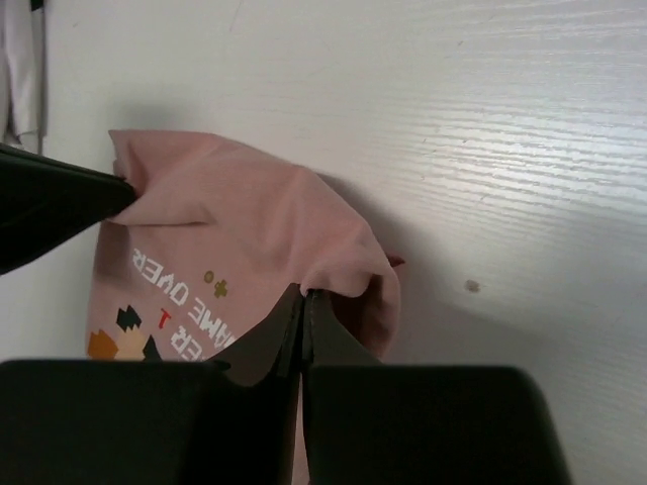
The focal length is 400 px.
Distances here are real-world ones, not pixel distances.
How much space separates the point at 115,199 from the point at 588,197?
0.829 feet

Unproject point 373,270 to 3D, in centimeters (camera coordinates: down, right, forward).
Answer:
(0.8, 1.9, 15.2)

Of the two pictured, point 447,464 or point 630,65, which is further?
point 630,65

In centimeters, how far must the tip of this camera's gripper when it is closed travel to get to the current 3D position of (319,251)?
2.6

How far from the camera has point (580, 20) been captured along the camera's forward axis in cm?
14.9

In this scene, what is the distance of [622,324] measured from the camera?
14.8cm

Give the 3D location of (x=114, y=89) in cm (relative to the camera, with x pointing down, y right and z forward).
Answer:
(-13.1, -17.2, 32.2)

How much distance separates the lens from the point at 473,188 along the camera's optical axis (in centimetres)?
17.4

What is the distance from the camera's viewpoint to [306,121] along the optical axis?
0.723 feet

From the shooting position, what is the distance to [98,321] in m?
0.289

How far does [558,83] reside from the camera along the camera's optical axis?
0.506 ft

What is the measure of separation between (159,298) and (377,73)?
18.7 centimetres

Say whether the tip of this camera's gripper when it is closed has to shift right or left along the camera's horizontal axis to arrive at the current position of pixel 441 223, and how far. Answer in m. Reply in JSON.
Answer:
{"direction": "right", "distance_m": 0.061}

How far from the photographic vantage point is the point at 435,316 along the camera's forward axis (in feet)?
0.614

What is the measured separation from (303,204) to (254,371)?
119 mm

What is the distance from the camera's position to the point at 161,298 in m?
0.252

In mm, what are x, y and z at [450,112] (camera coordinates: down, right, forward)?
(-61, 57, 178)

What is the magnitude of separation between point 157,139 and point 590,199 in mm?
236

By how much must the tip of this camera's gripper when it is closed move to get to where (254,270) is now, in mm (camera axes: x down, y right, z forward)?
(-5, -31, 64)

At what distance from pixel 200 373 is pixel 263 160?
18.7cm

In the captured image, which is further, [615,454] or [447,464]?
[615,454]

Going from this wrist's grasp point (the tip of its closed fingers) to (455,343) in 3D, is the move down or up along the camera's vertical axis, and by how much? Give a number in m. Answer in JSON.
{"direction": "down", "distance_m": 0.027}

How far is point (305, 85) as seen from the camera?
219 millimetres

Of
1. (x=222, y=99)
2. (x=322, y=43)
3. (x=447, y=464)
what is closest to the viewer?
(x=447, y=464)

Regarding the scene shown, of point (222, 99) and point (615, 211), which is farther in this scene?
point (222, 99)

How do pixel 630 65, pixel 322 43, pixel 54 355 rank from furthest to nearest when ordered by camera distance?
pixel 54 355
pixel 322 43
pixel 630 65
